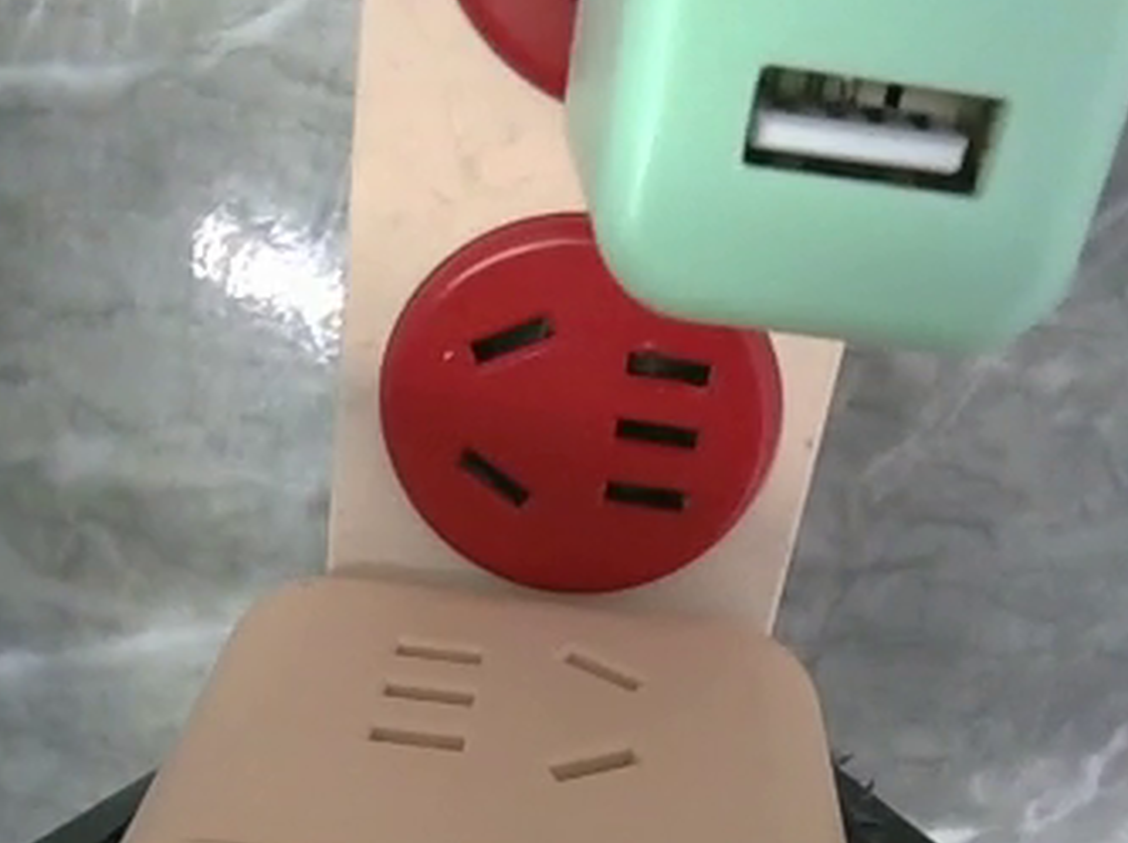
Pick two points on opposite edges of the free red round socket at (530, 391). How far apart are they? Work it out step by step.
Actual size: about 3.6 cm
Endpoints: (405, 309), (733, 525)
Apparent size = sqrt((733 - 405)^2 + (525 - 309)^2) = 393 px
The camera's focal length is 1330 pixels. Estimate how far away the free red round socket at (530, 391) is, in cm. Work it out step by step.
Distance from the camera = focal length * actual size / apparent size = 1330 * 3.6 / 393 = 12.2 cm
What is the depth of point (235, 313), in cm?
15.3
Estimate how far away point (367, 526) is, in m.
0.132
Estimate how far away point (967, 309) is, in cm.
6.7
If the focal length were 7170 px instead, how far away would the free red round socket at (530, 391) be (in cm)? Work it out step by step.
Distance from the camera = focal length * actual size / apparent size = 7170 * 3.6 / 393 = 65.7 cm
